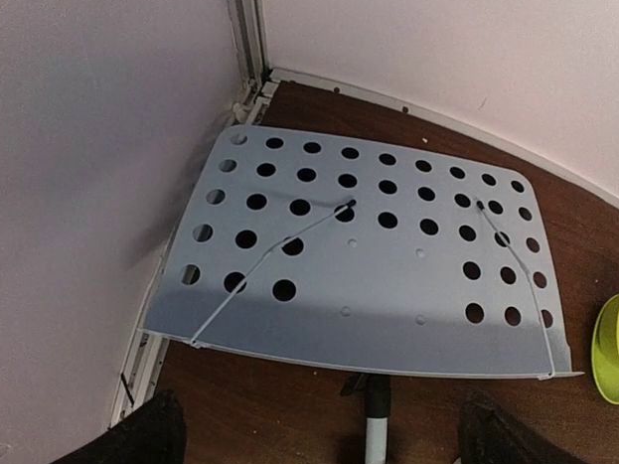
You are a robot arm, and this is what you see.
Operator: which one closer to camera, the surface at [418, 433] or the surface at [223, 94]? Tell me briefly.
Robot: The surface at [418, 433] is the nearer one.
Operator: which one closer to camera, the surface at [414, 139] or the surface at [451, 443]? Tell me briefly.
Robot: The surface at [451, 443] is the nearer one.
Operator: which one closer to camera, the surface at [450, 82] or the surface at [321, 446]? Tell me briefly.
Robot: The surface at [321, 446] is the nearer one.
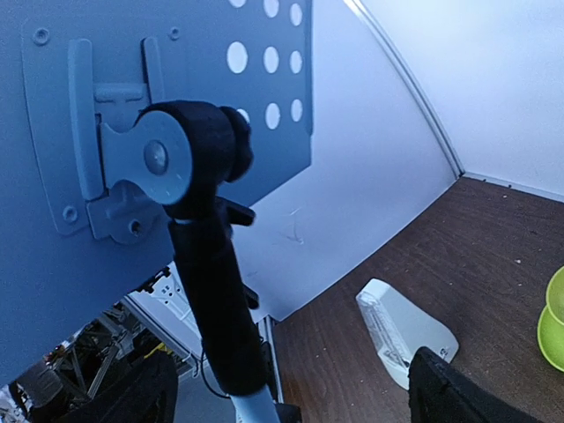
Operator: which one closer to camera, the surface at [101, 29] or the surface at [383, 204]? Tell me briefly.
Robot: The surface at [101, 29] is the nearer one.
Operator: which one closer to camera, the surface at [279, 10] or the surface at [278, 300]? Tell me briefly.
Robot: The surface at [279, 10] is the nearer one.
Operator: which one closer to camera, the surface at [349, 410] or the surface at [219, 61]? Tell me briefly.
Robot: The surface at [219, 61] is the nearer one.
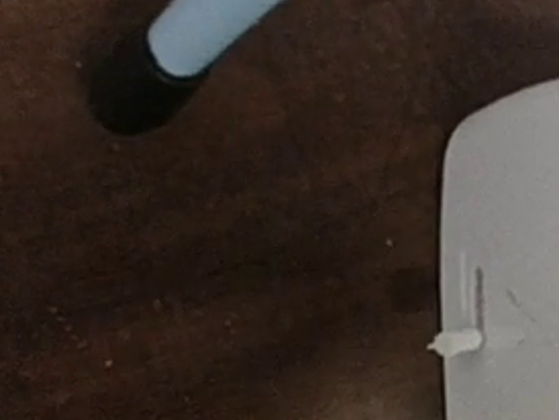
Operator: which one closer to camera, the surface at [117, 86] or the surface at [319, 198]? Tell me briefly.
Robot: The surface at [117, 86] is the nearer one.
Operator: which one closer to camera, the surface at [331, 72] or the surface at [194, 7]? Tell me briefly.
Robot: The surface at [194, 7] is the nearer one.
